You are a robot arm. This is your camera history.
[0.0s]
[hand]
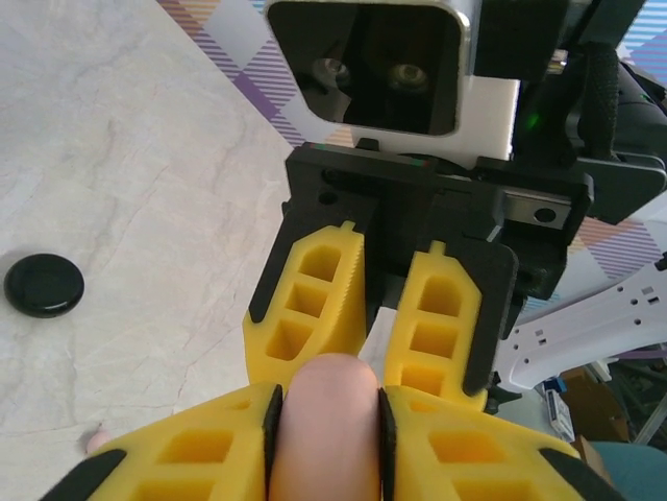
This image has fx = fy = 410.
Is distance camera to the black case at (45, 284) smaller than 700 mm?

yep

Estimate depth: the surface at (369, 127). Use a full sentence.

The camera's distance to the surface at (369, 127) comes out to 110 mm.

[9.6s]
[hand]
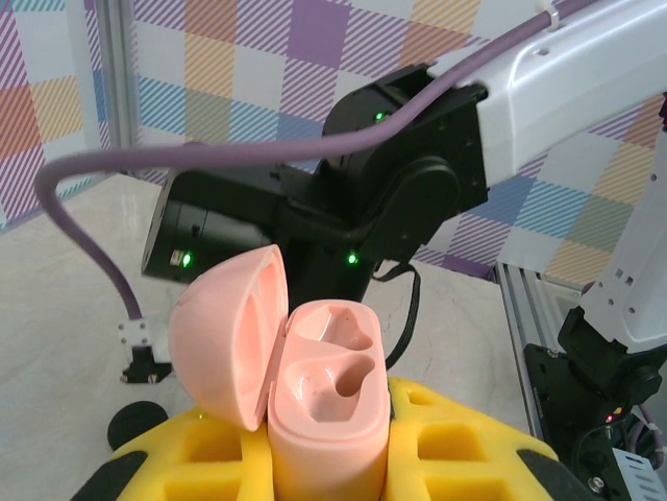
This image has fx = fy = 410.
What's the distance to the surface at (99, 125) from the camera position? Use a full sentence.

Looking through the camera, the surface at (99, 125) is about 728 mm away.

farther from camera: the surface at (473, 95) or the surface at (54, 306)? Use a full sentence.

As for the surface at (473, 95) and the surface at (54, 306), the farther away is the surface at (54, 306).

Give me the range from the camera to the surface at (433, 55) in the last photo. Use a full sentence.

The estimated depth of the surface at (433, 55) in the last photo from the camera is 607 mm.

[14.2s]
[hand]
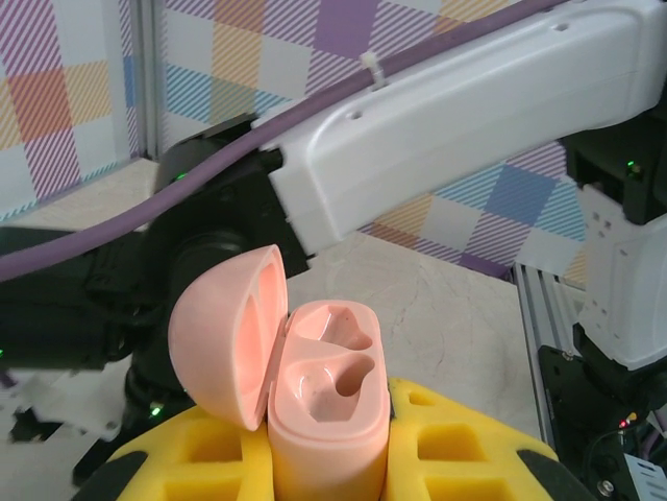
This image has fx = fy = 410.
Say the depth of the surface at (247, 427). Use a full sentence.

The distance between the lens and the surface at (247, 427) is 62 mm.

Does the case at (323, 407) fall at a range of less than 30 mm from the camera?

nope

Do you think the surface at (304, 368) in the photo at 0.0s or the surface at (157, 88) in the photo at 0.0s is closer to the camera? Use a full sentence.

Of the surface at (157, 88) in the photo at 0.0s and the surface at (304, 368) in the photo at 0.0s, the one nearer the lens is the surface at (304, 368) in the photo at 0.0s.

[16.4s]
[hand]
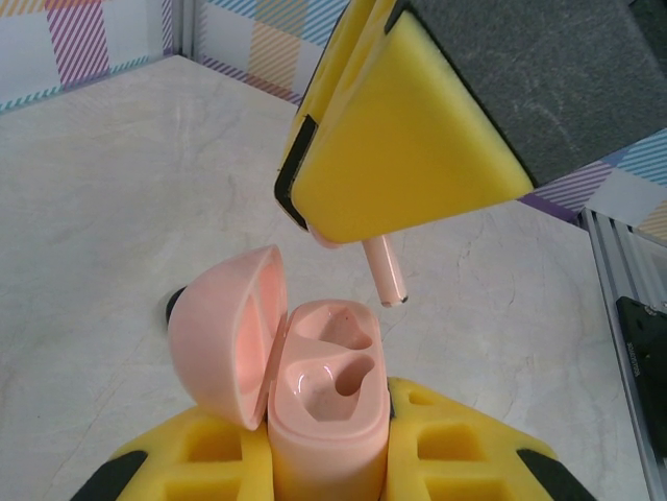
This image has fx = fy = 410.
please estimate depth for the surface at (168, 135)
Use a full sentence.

Relative to the camera, the surface at (168, 135) sits at a depth of 500 mm.

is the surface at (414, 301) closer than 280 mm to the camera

nope

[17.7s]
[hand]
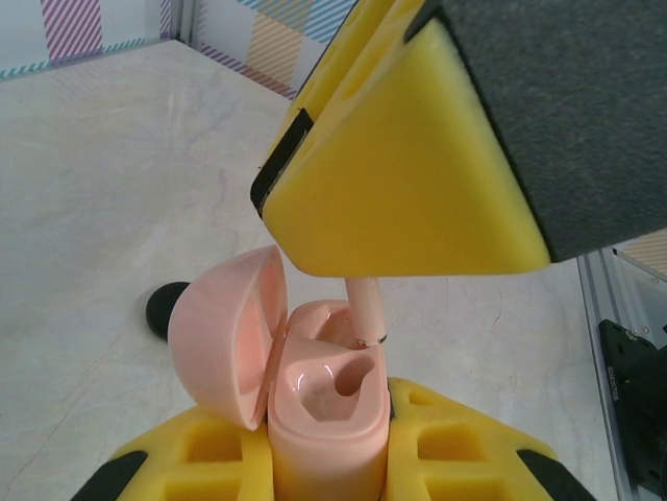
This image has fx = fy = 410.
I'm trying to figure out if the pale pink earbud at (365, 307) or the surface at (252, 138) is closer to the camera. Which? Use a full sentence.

When the pale pink earbud at (365, 307) and the surface at (252, 138) are compared by distance to the camera, the closer is the pale pink earbud at (365, 307).

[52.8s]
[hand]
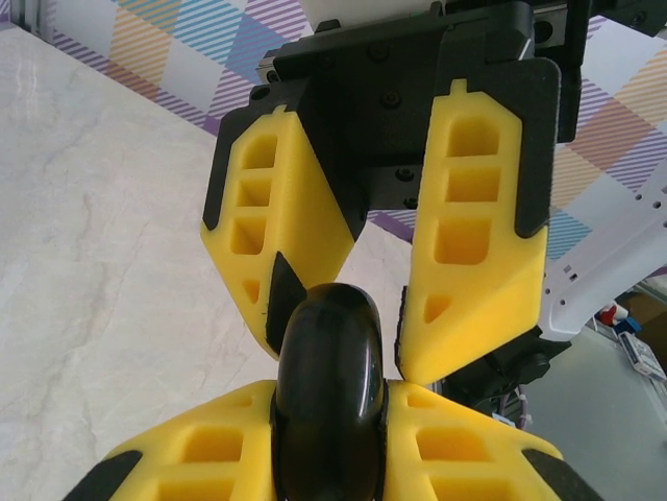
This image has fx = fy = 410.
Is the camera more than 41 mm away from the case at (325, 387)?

yep

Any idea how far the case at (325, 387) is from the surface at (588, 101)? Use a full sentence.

A straight line from the case at (325, 387) to the surface at (588, 101) would be 702 mm long.

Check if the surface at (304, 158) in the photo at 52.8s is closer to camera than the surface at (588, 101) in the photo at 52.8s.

yep

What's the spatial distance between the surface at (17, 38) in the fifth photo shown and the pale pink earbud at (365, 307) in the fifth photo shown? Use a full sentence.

The pale pink earbud at (365, 307) in the fifth photo shown lies at a distance from the surface at (17, 38) in the fifth photo shown of about 589 mm.

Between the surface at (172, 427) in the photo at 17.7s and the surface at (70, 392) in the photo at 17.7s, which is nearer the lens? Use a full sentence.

In the depth comparison of the surface at (70, 392) in the photo at 17.7s and the surface at (172, 427) in the photo at 17.7s, the closer one is the surface at (172, 427) in the photo at 17.7s.

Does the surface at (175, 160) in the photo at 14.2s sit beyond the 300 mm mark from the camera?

nope

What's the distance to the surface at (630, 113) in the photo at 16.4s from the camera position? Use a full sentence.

The distance between the lens and the surface at (630, 113) in the photo at 16.4s is 65 mm.

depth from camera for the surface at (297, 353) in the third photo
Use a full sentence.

Looking through the camera, the surface at (297, 353) in the third photo is about 78 mm away.

